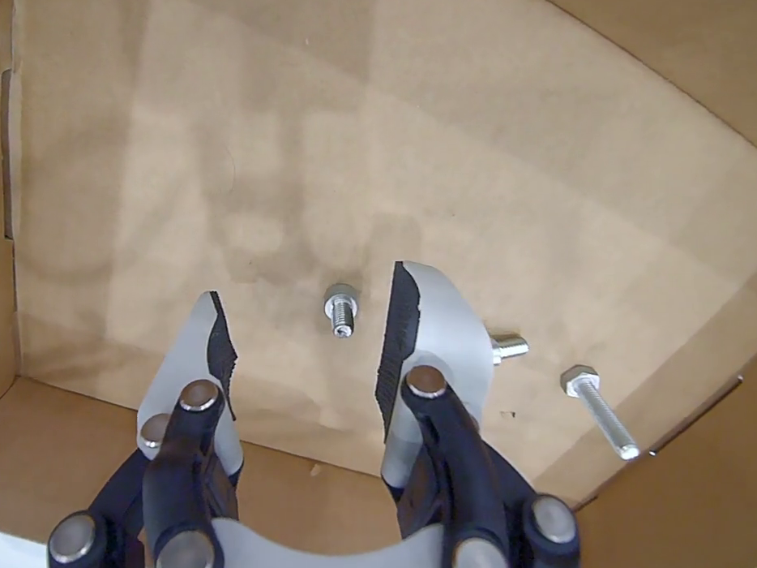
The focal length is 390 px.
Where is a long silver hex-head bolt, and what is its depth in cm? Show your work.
Location: (600, 412)
Opposite edges: (569, 368), (640, 453)
Span in the image = √((640 - 569)² + (453 - 368)²) = 111 px
Real span ≈ 4.0 cm
Depth = focal length · real span / span in the image = 390 · 4.0 / 111 = 14.1 cm
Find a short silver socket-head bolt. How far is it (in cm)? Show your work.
Location: (340, 311)
Opposite edges: (341, 283), (341, 337)
Span in the image = 337 - 283 = 54 px
Real span ≈ 2.0 cm
Depth = focal length · real span / span in the image = 390 · 2.0 / 54 = 14.4 cm
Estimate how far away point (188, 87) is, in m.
0.111
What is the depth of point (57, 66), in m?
0.108
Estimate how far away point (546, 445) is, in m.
0.189
